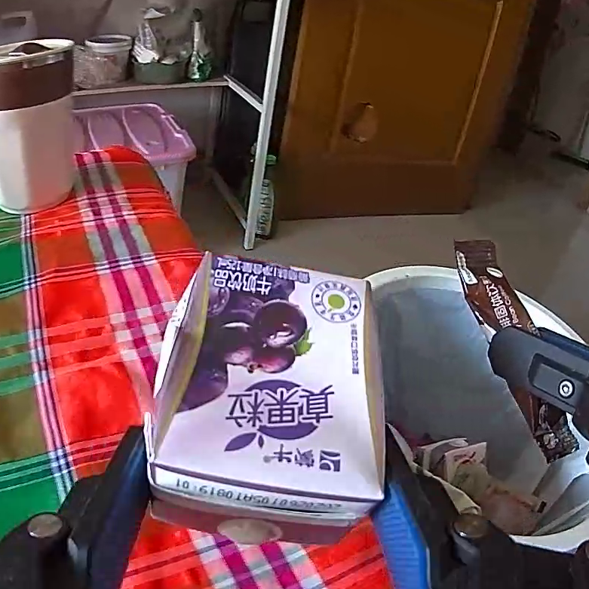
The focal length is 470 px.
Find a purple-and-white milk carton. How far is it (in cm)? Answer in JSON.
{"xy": [270, 400], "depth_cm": 10.4}
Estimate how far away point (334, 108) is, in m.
1.18
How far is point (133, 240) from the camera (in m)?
0.34
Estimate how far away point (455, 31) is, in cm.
109.1
